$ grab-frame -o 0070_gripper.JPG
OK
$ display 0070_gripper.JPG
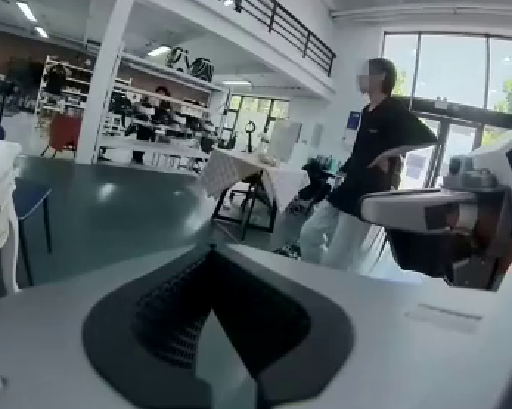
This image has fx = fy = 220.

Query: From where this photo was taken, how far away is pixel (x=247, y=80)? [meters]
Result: 4.98 metres
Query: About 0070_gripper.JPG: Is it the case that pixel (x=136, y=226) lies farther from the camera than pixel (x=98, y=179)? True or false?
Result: false
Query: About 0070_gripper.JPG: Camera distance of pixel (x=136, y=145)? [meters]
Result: 2.89 metres
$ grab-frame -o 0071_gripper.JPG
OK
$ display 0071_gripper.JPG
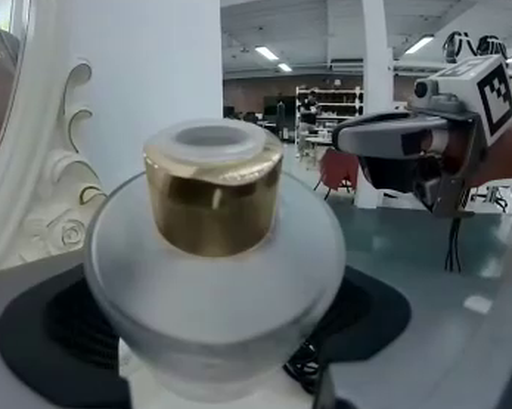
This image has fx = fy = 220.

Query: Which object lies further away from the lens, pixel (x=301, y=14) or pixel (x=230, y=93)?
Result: pixel (x=230, y=93)
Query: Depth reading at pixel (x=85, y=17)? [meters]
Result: 0.19 metres
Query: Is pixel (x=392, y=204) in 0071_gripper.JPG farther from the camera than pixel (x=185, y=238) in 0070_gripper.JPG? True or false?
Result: true
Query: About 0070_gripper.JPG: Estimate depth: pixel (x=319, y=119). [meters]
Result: 5.52 metres
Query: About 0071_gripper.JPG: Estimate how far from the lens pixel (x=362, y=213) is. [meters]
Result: 2.43 metres
